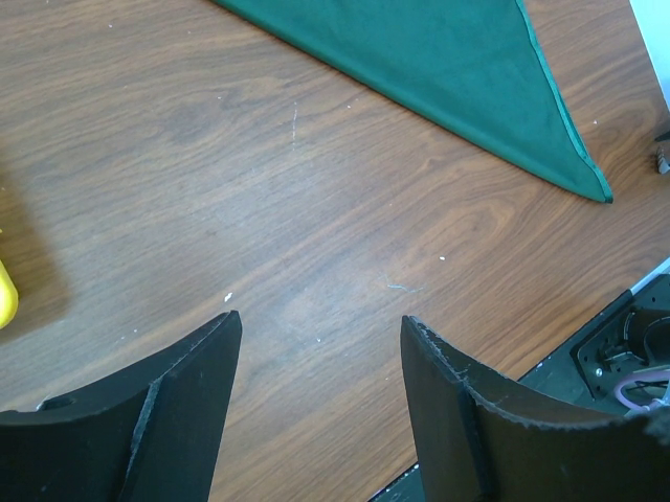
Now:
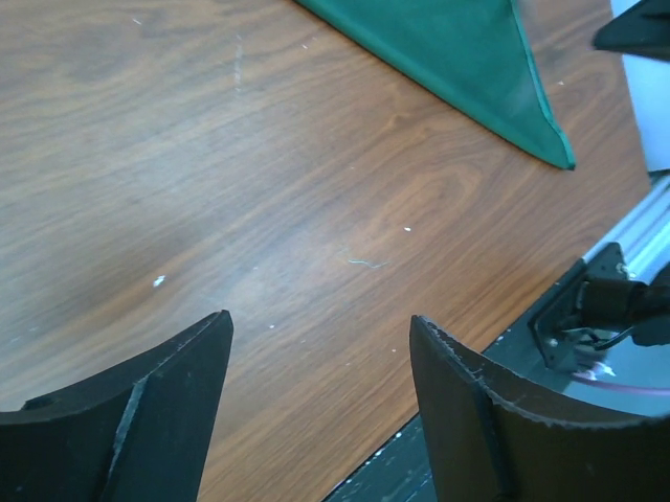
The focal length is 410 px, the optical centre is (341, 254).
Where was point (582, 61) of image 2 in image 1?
[618, 100]
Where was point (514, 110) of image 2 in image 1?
[545, 149]
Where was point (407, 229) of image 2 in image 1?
[442, 258]
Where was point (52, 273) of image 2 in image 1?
[150, 288]
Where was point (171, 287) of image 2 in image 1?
[237, 302]
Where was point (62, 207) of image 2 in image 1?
[160, 237]
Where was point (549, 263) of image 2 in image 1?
[591, 293]
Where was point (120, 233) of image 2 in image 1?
[200, 258]
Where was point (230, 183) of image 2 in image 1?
[286, 218]
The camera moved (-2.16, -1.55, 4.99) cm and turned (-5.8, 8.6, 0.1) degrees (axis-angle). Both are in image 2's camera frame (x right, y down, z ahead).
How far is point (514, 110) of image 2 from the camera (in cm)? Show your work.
Same point in image 1: (545, 149)
Lens distortion: small
With the camera's turn undone = (545, 149) rotated by (5.8, -8.6, -0.1) degrees = (478, 111)
Parallax in x = 478 - 514 = -36 px
Pixels from centre = 478 - 341 = 137 px
Depth = (focal length × move right - pixels from centre × move ahead) / parallax = (410 × (-2.16) - 137 × 4.99) / (-36) = (-885.6 - 683.63) / (-36) = -1569.23 / (-36) = 43.6 cm
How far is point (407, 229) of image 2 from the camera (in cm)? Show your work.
Same point in image 1: (442, 258)
Lens distortion: small
With the camera's turn undone = (442, 258) rotated by (5.8, -8.6, -0.1) degrees = (379, 217)
Parallax in x = 379 - 407 = -28 px
Pixels from centre = 379 - 341 = 38 px
Depth = (focal length × move right - pixels from centre × move ahead) / parallax = (410 × (-2.16) - 38 × 4.99) / (-28) = (-885.6 - 189.62) / (-28) = -1075.22 / (-28) = 38.4 cm
